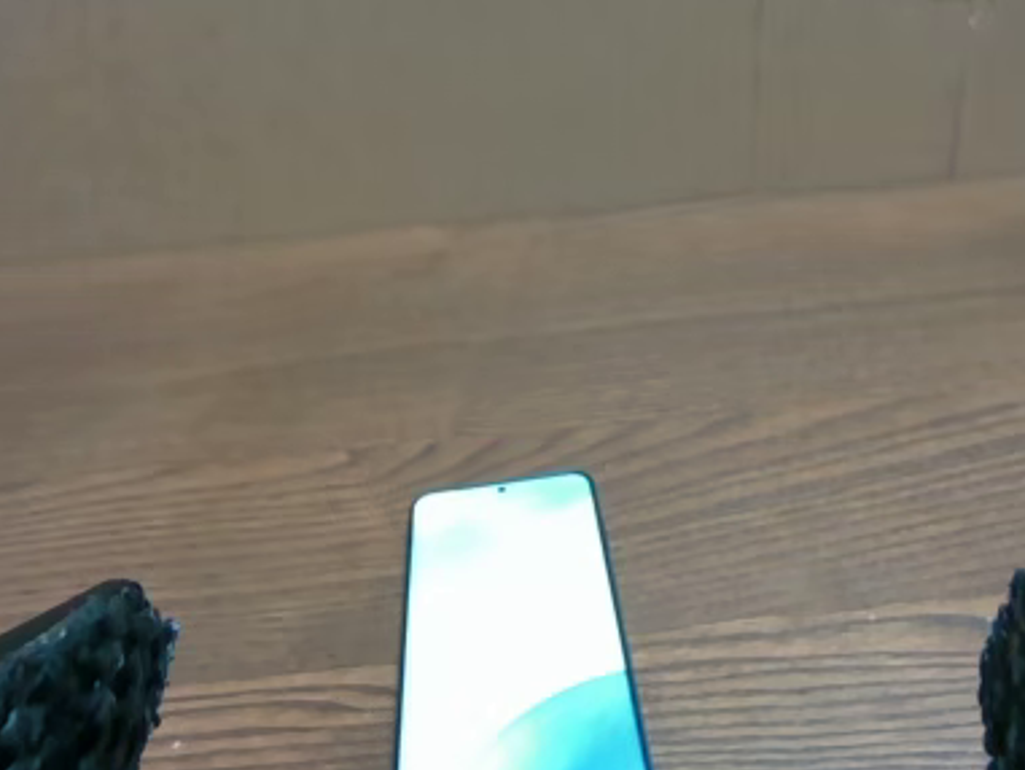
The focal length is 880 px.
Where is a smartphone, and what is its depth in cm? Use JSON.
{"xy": [520, 725], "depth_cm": 26.6}
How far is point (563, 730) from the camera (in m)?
0.263
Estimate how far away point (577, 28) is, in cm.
57.3
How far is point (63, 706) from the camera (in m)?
0.078
